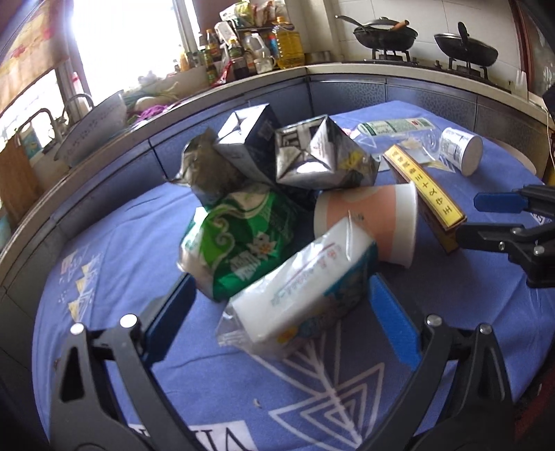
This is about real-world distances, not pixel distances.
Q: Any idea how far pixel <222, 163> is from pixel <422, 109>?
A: 52.0 cm
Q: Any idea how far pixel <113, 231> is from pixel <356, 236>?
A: 40.7 cm
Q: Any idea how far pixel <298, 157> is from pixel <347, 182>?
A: 4.6 cm
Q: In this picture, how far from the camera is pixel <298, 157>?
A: 14.6 cm
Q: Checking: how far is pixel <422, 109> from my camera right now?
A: 39.9 cm
